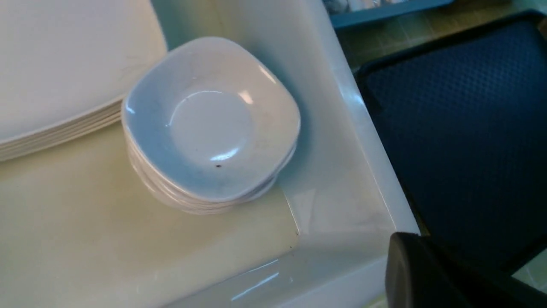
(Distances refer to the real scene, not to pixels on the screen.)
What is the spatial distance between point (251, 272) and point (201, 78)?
0.622ft

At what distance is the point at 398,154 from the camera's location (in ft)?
1.52

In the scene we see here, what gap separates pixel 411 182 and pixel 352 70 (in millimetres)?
154

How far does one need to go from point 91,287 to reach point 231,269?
12.2cm

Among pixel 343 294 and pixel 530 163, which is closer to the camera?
pixel 343 294

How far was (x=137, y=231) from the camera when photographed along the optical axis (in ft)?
1.17

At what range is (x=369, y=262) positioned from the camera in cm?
27.8

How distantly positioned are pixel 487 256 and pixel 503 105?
0.22m

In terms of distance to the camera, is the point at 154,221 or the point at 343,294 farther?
the point at 154,221

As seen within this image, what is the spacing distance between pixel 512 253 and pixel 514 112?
0.20m

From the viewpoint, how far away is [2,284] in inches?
12.38

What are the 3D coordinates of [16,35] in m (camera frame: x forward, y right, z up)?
(0.329, -0.221, 0.105)

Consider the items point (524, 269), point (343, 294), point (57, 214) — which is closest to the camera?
point (343, 294)

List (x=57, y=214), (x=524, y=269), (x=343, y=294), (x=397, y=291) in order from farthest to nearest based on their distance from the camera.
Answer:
(x=524, y=269) > (x=57, y=214) > (x=343, y=294) > (x=397, y=291)

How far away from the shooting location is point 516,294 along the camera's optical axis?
0.07 metres

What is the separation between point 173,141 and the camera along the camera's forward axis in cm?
30.9

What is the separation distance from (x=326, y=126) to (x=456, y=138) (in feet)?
0.88

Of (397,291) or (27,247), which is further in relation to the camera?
(27,247)

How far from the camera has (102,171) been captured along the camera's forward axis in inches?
14.21

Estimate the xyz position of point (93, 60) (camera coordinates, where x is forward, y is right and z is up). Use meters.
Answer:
(0.341, -0.160, 0.086)

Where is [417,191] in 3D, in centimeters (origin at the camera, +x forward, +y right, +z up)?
(45.7, 16.8, -3.9)

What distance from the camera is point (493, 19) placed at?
23.32 inches

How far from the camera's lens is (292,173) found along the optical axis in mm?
379
